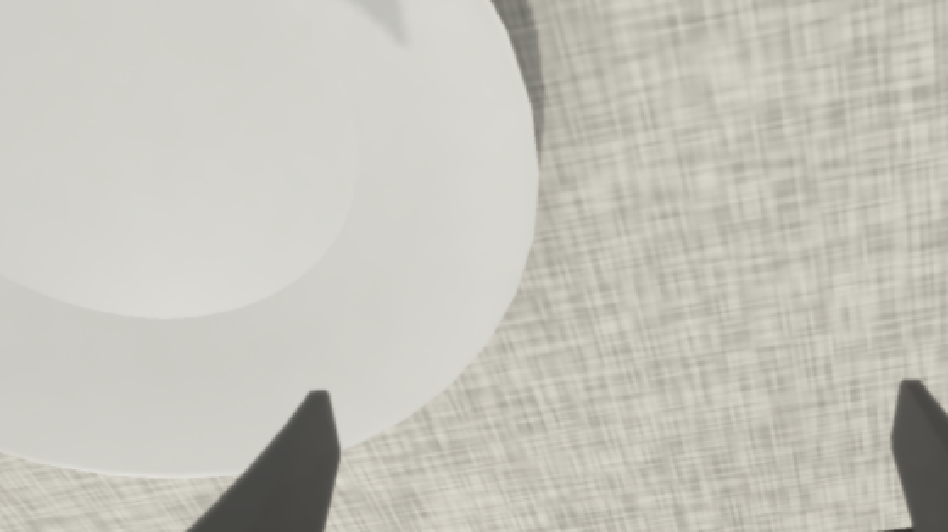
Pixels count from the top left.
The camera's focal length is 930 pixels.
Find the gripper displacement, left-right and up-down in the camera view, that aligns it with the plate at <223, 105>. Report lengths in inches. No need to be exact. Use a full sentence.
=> Lining up the fingers on the plate at <223, 105> means moving them 4 inches to the left and 0 inches up.
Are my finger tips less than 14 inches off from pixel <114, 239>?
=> yes
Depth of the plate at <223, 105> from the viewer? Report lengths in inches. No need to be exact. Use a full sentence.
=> From the viewpoint of this photo, the plate at <223, 105> is 9 inches away.
